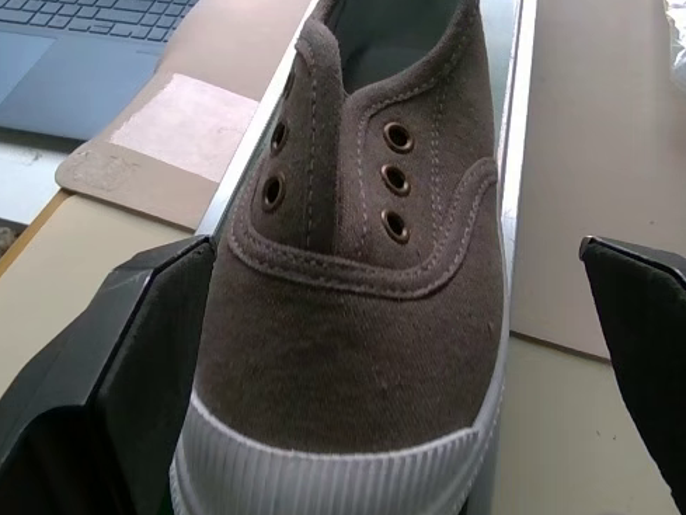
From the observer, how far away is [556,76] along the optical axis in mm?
306

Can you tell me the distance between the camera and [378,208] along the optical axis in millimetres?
115

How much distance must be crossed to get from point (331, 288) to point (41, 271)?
0.168m

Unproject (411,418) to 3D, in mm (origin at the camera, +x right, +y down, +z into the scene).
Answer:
(13, 31, 108)

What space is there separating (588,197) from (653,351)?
0.192 metres

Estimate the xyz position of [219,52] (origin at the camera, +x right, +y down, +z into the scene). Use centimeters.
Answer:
(-6.9, -11.4, 30.4)

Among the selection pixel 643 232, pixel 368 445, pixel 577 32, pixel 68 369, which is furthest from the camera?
pixel 577 32

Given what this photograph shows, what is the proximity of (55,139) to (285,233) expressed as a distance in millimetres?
335

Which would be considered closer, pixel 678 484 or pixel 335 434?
pixel 678 484

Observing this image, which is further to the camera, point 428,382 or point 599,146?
point 599,146

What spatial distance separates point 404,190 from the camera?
11.8 centimetres

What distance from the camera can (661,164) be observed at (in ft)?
0.885

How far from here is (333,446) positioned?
0.350 ft

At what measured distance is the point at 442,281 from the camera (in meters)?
0.118

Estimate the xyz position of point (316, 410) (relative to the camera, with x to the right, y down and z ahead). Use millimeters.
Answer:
(-5, 29, 107)

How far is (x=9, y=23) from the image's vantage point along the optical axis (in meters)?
0.449

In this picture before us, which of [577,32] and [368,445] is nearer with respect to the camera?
[368,445]

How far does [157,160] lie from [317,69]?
0.169m

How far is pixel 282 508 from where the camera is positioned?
98mm

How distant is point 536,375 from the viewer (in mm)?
203

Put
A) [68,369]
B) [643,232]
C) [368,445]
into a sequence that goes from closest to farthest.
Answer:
[68,369]
[368,445]
[643,232]

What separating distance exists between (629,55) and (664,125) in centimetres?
6.0

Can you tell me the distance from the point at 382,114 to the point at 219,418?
7.1 cm
